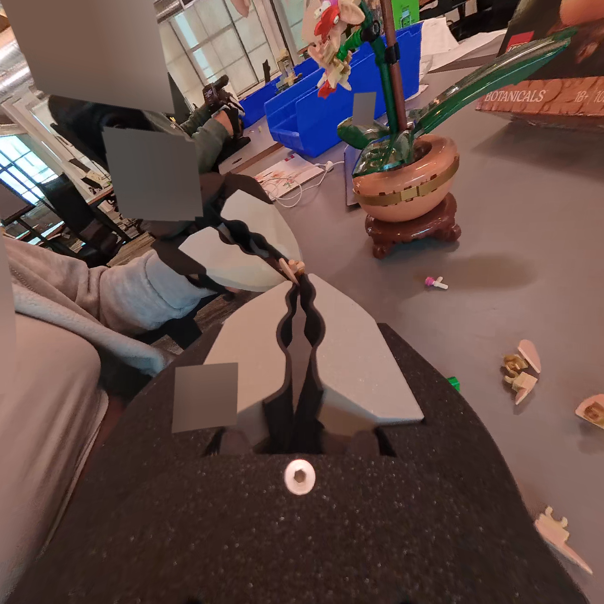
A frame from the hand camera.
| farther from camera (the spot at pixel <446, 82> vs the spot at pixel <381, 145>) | The spot at pixel <446, 82>. |
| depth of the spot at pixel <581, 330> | 138 mm. |
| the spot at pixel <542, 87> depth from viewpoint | 229 mm. |
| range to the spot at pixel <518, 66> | 148 mm. |
